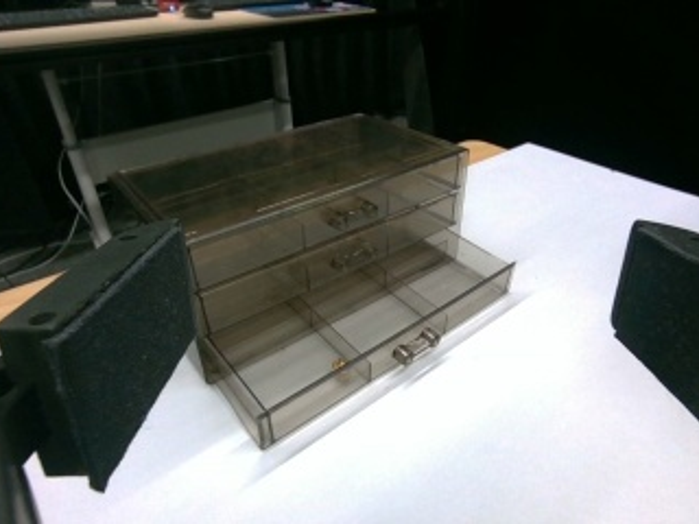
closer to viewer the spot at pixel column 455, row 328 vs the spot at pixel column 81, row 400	The spot at pixel column 81, row 400
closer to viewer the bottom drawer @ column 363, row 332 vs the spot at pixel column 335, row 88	The bottom drawer @ column 363, row 332
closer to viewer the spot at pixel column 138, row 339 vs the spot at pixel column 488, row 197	The spot at pixel column 138, row 339
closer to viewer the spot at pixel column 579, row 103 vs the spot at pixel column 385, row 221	The spot at pixel column 385, row 221
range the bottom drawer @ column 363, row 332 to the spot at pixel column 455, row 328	69 mm
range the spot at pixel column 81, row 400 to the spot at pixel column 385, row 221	292 mm
